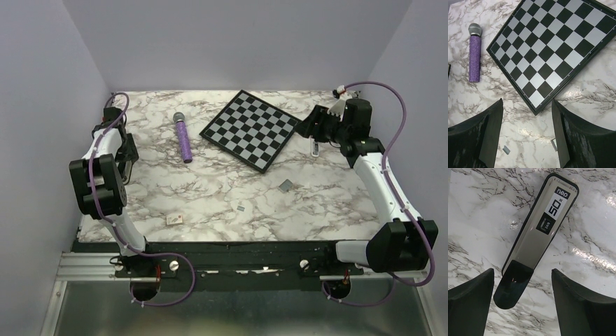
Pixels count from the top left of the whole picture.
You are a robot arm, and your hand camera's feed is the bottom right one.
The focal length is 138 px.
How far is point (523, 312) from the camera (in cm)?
25.0
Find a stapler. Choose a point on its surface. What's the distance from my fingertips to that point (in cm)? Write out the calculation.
Where the fingertips would meet: pixel (523, 271), depth ≈ 14.9 cm
Stapler: pixel (537, 235), depth ≈ 12.7 cm
Ahead = object depth − fingertip depth = 12.7 − 14.9 = -2.2 cm
Right of the fingertips ≈ 1.4 cm
Down from the fingertips ≈ -3.6 cm
Straight-line distance = √(ahead² + right² + down²) = √((-2.2)² + 1.4² + (-3.6)²) = 4.4 cm
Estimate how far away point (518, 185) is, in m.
0.15
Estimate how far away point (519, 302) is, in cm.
23.9
